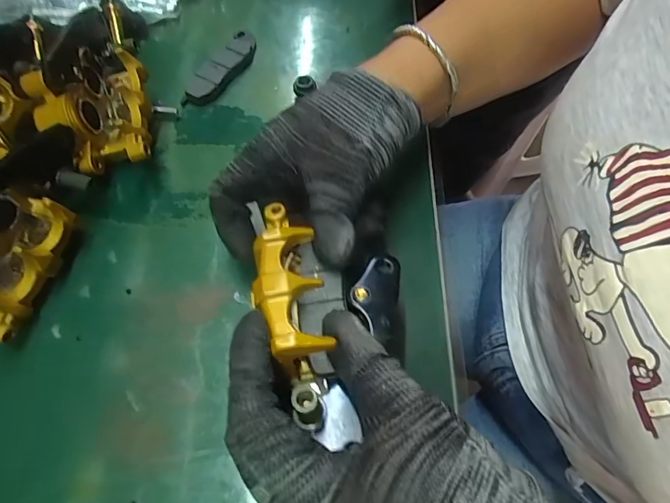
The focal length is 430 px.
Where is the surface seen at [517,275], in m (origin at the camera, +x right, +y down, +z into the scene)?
(0.148, 0.020, 0.351)

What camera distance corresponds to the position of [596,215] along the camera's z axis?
0.189m

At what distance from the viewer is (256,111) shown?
1.129ft

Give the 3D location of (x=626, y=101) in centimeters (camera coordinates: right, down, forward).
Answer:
(12.3, -6.3, 18.2)

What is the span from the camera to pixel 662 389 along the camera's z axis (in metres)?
0.156

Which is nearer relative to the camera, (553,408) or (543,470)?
(553,408)

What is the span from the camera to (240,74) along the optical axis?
35.2 centimetres

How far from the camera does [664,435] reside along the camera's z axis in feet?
0.511

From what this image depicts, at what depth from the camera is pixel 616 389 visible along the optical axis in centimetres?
17.8

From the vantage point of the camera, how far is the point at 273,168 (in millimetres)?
239

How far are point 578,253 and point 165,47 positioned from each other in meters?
0.381

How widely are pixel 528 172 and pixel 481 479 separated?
104.4cm

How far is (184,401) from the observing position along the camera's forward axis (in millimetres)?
242

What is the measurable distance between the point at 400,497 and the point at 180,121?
0.303 m

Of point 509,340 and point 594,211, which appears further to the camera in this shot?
point 509,340

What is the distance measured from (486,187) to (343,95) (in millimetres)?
950

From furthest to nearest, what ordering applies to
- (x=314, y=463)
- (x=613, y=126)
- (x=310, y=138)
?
(x=310, y=138), (x=613, y=126), (x=314, y=463)

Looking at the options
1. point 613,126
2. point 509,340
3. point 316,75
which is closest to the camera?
point 613,126

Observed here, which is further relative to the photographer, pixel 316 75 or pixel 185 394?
pixel 316 75

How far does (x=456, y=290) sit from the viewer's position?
0.449 metres

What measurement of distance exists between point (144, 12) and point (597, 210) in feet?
1.284

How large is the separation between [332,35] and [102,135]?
21.1cm

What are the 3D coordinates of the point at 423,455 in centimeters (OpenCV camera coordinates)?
(3.2, 7.3, 15.5)
